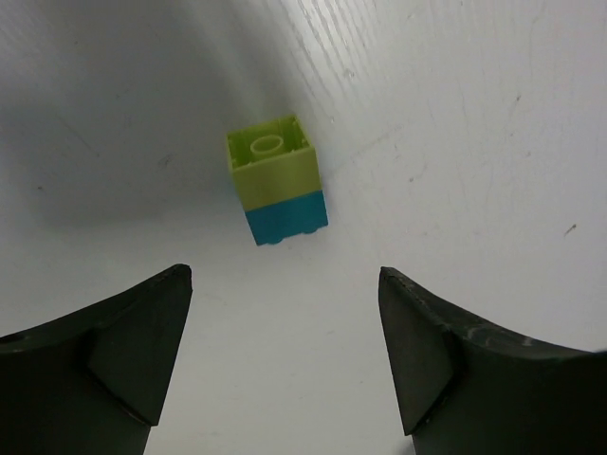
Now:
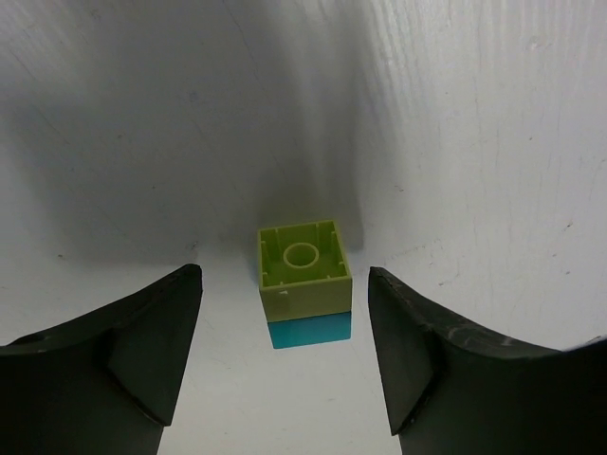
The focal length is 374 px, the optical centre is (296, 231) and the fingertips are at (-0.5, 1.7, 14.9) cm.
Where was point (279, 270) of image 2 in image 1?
[247, 156]
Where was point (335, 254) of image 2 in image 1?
[298, 137]
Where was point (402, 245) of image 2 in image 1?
[365, 138]
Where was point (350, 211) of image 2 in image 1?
[309, 104]
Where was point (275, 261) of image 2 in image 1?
[242, 151]
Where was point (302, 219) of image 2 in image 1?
[264, 118]
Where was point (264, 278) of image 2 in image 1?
[233, 164]
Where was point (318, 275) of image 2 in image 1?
[283, 152]
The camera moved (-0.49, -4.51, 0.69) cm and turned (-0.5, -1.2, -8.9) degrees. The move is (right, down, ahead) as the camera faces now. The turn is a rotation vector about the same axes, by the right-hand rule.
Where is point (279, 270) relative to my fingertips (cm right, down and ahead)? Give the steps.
Same point in image 1: (247, 156)
Lens distortion: small
With the camera's turn undone = (247, 156) rotated by (0.5, 1.2, 8.9) degrees = (267, 147)
Parallax in y = 147 - 270 = -123 px
Pixels from centre = 147 - 231 = -84 px
Depth = (focal length * move down - pixels from centre * move ahead) / parallax = (374 * (-4.51) - (-84) * 0.69) / (-123) = (-1686.74 - (-57.96)) / (-123) = -1628.78 / (-123) = 13.2 cm
Right of the camera = (x - centre x) * depth / focal length = (279 - 296) * 13.2 / 374 = -0.6 cm
Down from the camera = (y - centre y) * depth / focal length = (270 - 231) * 13.2 / 374 = 1.4 cm
Offset = (right, down, depth) - fingertips = (-0.6, 1.4, 13.2) - (-0.5, 1.7, 14.9) = (-0.1, -0.3, -1.7) cm
Between the fingers? maybe
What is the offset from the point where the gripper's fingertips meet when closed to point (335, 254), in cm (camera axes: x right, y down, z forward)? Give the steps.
Same point in image 1: (298, 137)
Lens distortion: small
With the camera's turn undone = (298, 137) rotated by (0.5, 1.2, 8.9) degrees = (321, 136)
Parallax in y = 136 - 254 = -118 px
Pixels from centre = 136 - 231 = -95 px
Depth = (focal length * move down - pixels from centre * move ahead) / parallax = (374 * (-4.51) - (-95) * 0.69) / (-118) = (-1686.74 - (-65.55)) / (-118) = -1621.19 / (-118) = 13.7 cm
Right of the camera = (x - centre x) * depth / focal length = (335 - 296) * 13.7 / 374 = 1.4 cm
Down from the camera = (y - centre y) * depth / focal length = (254 - 231) * 13.7 / 374 = 0.8 cm
Offset = (right, down, depth) - fingertips = (1.4, 0.8, 13.7) - (-0.5, 1.7, 14.9) = (1.9, -0.9, -1.2) cm
Between the fingers? maybe
